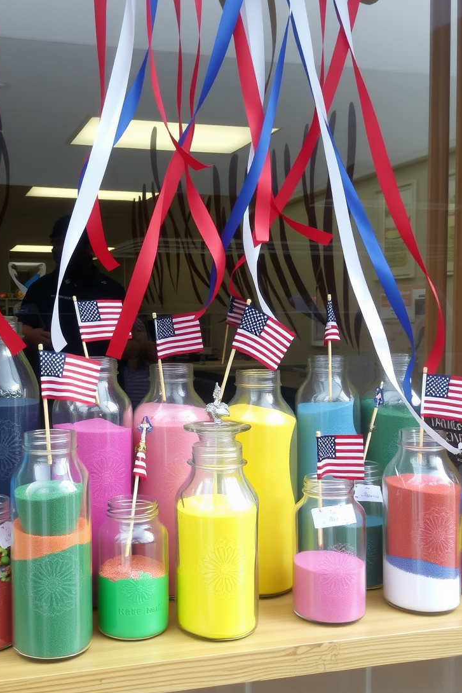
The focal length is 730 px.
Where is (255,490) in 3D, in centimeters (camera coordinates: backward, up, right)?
(-94, -19, 3)

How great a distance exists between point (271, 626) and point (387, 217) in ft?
2.66

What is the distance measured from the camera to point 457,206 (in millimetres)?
1258

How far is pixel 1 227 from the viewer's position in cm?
115

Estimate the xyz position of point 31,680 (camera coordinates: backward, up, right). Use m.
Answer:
(-0.75, -0.35, -0.21)

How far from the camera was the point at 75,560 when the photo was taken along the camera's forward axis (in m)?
0.79

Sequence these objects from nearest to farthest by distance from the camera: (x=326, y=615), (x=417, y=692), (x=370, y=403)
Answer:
(x=326, y=615) < (x=370, y=403) < (x=417, y=692)

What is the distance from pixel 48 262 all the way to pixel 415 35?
764 millimetres

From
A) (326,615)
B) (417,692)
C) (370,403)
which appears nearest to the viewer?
(326,615)

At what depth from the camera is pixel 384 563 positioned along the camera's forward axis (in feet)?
3.19

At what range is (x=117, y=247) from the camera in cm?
119

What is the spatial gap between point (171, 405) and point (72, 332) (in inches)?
10.4

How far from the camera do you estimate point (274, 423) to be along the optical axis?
38.4 inches

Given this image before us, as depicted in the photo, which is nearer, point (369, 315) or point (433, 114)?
point (369, 315)

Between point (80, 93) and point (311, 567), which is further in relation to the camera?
point (80, 93)

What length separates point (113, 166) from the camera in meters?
1.21

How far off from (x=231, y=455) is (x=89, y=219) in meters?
0.37

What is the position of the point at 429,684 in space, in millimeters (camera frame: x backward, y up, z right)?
(-1375, -642, 378)

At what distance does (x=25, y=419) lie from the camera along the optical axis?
92 cm

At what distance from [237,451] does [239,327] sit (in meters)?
0.23

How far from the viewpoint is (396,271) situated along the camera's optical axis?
1389 mm

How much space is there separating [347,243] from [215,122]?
0.42 metres

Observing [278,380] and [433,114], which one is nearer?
[278,380]
